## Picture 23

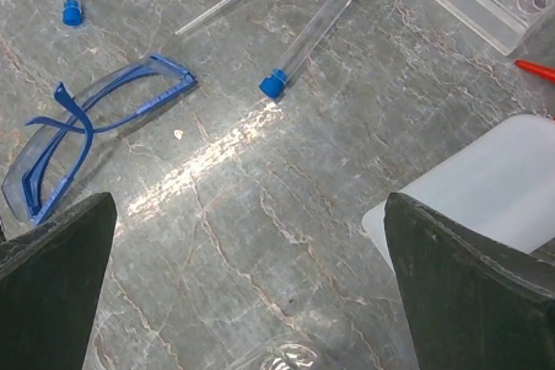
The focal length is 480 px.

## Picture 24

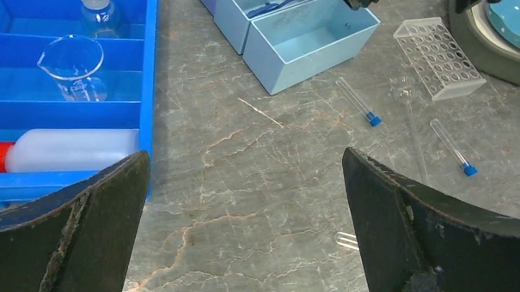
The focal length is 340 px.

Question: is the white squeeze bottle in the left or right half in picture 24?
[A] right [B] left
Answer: [B] left

